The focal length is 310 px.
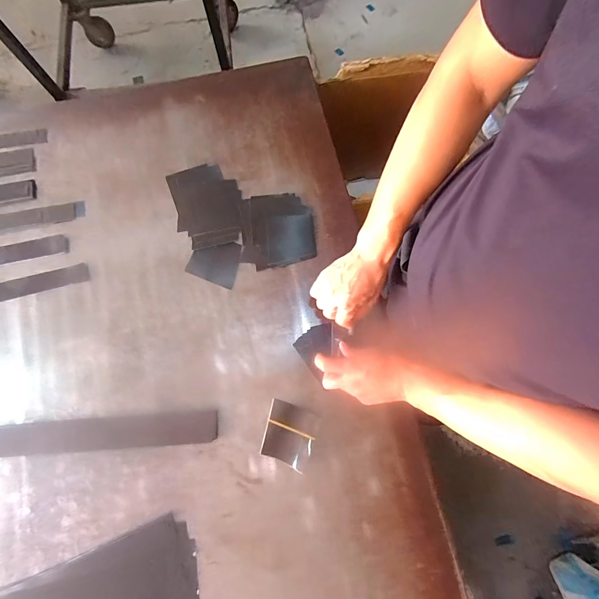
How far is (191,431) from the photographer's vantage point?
541mm

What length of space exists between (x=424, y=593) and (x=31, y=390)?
730 mm

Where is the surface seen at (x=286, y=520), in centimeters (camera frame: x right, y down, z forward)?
(-2.1, 36.2, 51.4)

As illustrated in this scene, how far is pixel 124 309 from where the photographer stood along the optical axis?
59.1 centimetres

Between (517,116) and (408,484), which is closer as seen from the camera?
(517,116)

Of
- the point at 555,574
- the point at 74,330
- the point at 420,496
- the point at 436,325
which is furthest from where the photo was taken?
the point at 555,574

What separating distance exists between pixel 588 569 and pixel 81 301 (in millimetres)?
1748

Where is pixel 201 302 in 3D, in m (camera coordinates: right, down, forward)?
(-0.183, 0.005, 0.589)

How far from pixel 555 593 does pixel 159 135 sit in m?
1.949

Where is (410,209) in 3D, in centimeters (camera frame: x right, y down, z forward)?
(14.9, -12.0, 42.3)

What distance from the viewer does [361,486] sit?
1.716 ft

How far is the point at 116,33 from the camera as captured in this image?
1.670 metres

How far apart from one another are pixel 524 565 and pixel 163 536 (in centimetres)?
144.1

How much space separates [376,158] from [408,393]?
117.2cm

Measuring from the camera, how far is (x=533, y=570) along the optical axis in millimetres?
1199

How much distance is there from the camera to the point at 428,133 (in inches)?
14.58

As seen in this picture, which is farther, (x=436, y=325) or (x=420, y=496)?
(x=420, y=496)

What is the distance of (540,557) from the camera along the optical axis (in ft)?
3.901

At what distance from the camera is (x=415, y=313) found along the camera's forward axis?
0.437 meters

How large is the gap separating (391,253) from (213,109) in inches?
20.23

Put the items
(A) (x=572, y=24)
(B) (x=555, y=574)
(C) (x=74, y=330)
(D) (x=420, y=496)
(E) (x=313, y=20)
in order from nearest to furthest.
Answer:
(A) (x=572, y=24) < (D) (x=420, y=496) < (C) (x=74, y=330) < (B) (x=555, y=574) < (E) (x=313, y=20)

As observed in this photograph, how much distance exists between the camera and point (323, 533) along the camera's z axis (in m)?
0.506

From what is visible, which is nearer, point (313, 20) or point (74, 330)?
point (74, 330)
